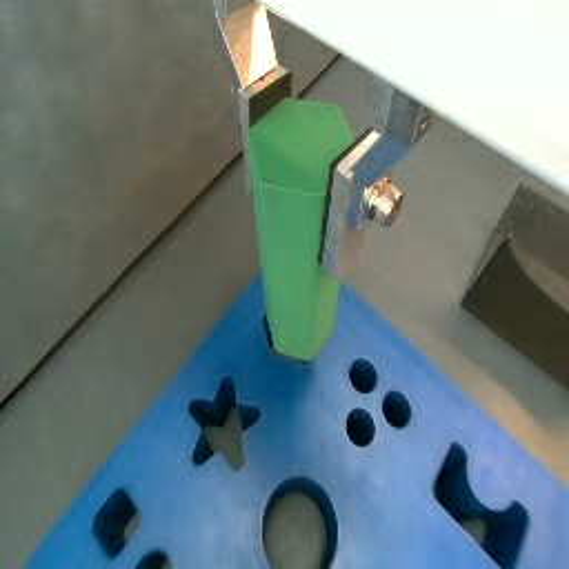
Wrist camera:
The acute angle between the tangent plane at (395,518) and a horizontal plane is 2 deg.
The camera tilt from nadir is 33 deg.
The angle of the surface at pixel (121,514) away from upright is 3 deg.
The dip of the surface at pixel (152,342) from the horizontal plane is 0 deg.
